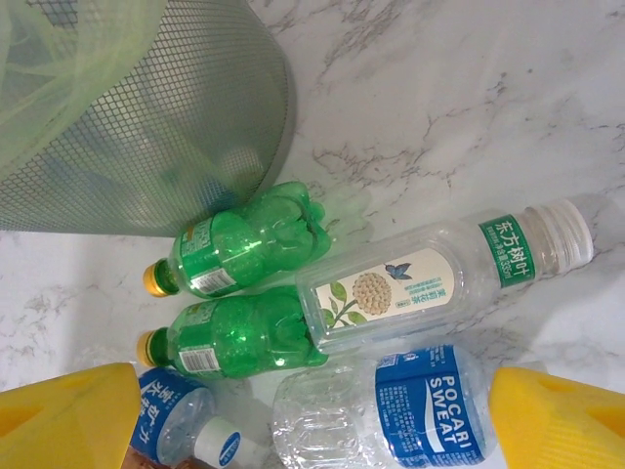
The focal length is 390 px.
Is it true or false that the Pocari Sweat bottle at (391, 418) lies on the side of the small blue-labelled bottle at (174, 420) opposite the left?
[A] false
[B] true
[B] true
If the small blue-labelled bottle at (174, 420) got shoved toward the Pocari Sweat bottle at (391, 418), would it move to the right from the camera's view?
[A] no
[B] yes
[B] yes
